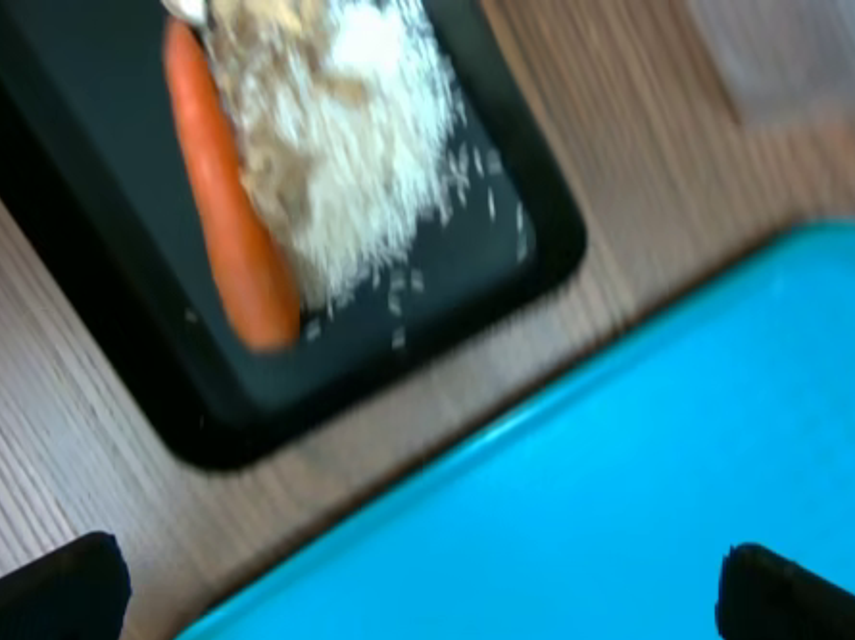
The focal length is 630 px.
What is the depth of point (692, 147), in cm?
28.1
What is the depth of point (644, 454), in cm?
30.1
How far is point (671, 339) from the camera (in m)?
0.291
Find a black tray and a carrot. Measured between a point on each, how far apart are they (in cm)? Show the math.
Black tray: pixel (35, 68), depth ≈ 25.5 cm
Carrot: pixel (254, 279), depth ≈ 24.6 cm
Gap in the image plane ≈ 12.8 cm
Depth gap = 25.5 - 24.6 = 0.9 cm
Straight-line distance = √(gap in the image plane² + depth gap²) = √(12.8² + 0.9²) = 12.8 cm
